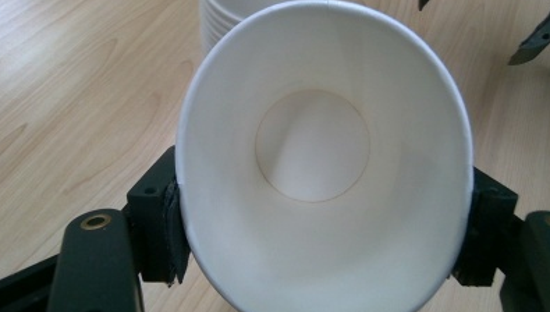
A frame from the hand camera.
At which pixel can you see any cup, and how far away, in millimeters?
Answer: column 323, row 158, 128 millimetres
